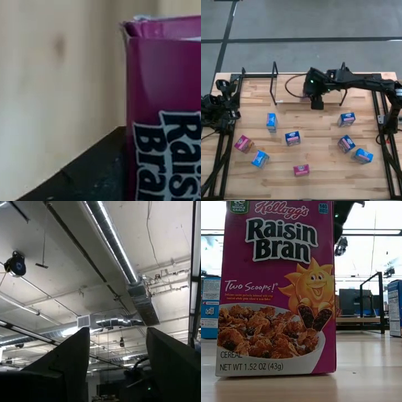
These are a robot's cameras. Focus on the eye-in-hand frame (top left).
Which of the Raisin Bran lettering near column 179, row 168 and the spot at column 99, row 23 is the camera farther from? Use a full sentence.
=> Comparing the spot at column 99, row 23 and the Raisin Bran lettering near column 179, row 168, the more distant object is the spot at column 99, row 23.
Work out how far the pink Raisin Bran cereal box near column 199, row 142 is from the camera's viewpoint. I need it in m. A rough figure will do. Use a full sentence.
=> From the lens, the pink Raisin Bran cereal box near column 199, row 142 is about 0.08 meters away.
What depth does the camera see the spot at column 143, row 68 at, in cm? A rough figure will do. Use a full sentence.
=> Measured from the camera, the spot at column 143, row 68 is 8 centimeters away.
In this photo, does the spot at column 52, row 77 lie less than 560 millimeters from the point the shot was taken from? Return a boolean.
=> true
